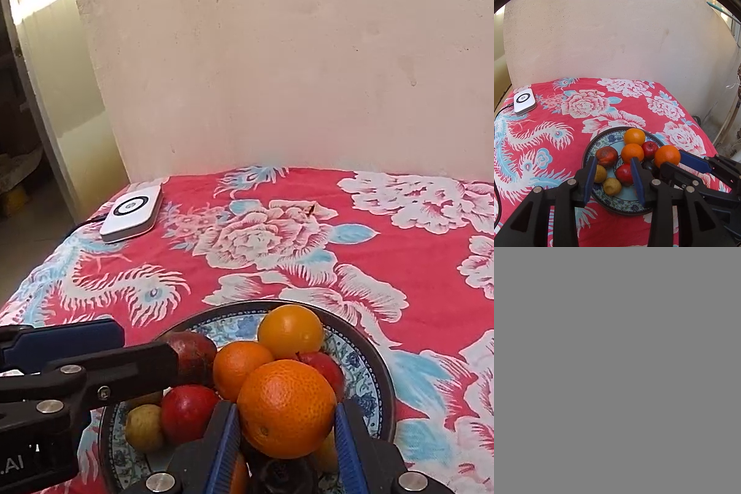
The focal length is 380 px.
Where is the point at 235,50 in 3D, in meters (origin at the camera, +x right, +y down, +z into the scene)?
(-0.018, -0.213, 0.370)

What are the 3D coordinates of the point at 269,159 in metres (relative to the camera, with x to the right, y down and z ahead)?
(0.024, -0.101, 0.428)

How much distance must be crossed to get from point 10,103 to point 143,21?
3027mm

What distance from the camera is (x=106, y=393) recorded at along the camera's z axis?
0.113 meters

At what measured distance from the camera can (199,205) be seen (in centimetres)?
40.4

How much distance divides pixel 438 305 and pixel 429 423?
0.086m

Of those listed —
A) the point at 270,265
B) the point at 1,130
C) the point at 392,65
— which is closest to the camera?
the point at 270,265

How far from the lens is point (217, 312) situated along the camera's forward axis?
0.746 ft

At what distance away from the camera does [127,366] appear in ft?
0.413

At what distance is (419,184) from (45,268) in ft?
1.303

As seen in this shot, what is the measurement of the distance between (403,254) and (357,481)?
21.7 cm

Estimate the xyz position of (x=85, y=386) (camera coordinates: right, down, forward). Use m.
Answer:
(-0.052, 0.041, 0.106)

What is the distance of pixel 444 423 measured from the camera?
14.5cm

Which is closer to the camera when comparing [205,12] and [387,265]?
[387,265]

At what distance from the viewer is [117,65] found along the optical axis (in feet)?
1.382

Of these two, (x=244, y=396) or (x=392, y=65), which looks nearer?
(x=244, y=396)

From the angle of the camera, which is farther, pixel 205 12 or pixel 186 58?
pixel 186 58

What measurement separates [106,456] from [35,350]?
65 millimetres

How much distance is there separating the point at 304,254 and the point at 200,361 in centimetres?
13.3

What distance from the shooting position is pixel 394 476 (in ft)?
0.221

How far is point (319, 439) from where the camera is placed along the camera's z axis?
0.105m

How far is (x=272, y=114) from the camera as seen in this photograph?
1.305 feet

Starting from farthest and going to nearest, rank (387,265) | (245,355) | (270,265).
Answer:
(270,265)
(387,265)
(245,355)
